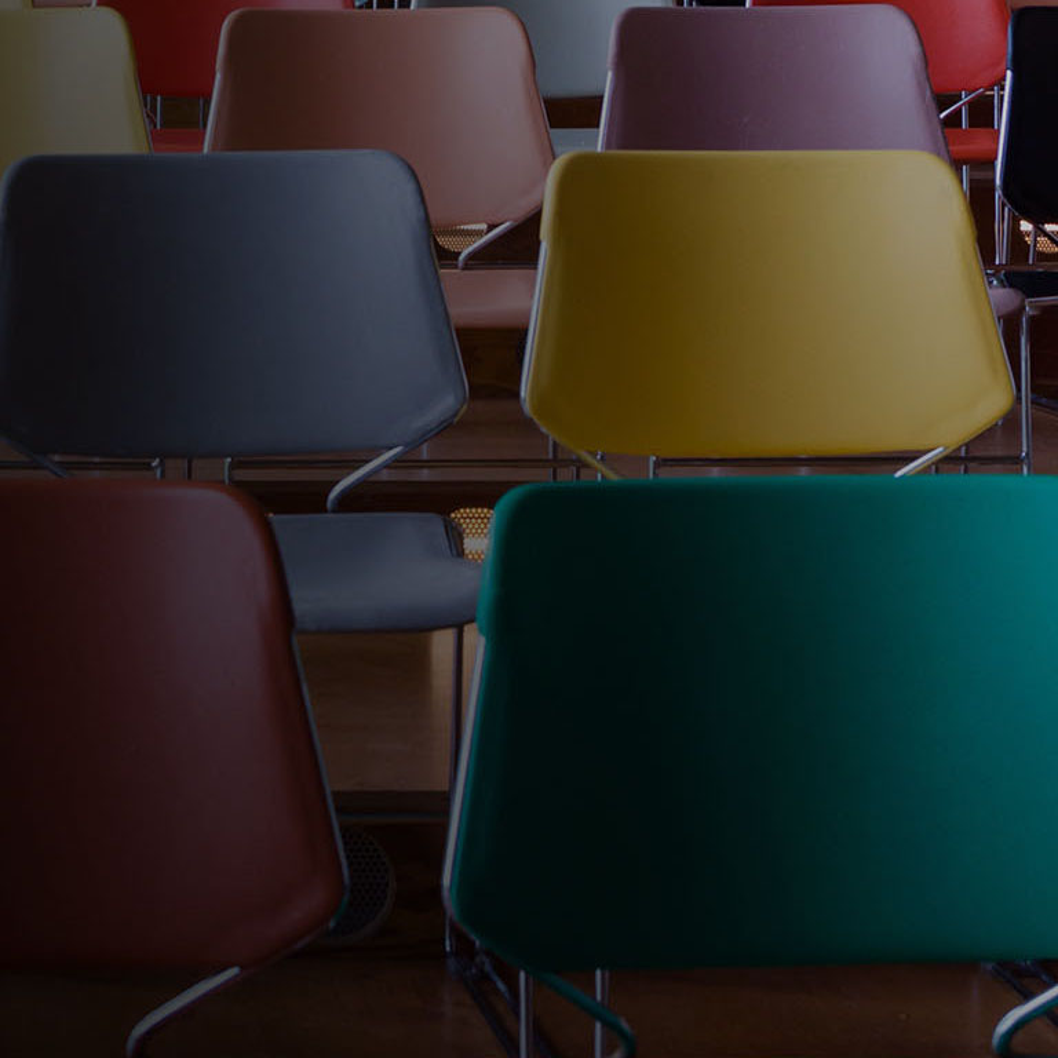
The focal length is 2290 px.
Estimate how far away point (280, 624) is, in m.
1.61
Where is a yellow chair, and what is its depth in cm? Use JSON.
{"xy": [762, 309], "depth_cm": 241.1}
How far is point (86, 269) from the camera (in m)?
2.41
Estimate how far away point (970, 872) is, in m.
1.64
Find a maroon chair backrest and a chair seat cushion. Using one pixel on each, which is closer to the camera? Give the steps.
Maroon chair backrest: pixel (394, 98), depth ≈ 300.6 cm
Chair seat cushion: pixel (374, 573), depth ≈ 224.7 cm
Depths: 224.7 < 300.6
Closer: chair seat cushion
